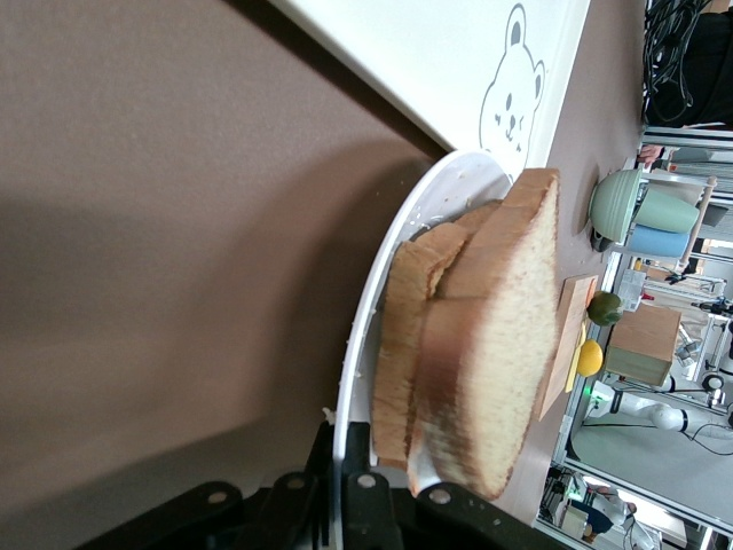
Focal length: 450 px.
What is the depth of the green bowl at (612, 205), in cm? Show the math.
Real span ≈ 10.7 cm
Edges: (604, 236), (621, 169)
Span in the image = sqrt((621 - 604)^2 + (236 - 169)^2) = 69 px
Distance from the camera = focal length * real span / span in the image = 450 * 10.7 / 69 = 69.8 cm
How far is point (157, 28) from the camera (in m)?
0.098
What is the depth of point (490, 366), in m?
0.165
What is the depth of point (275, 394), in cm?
16.1
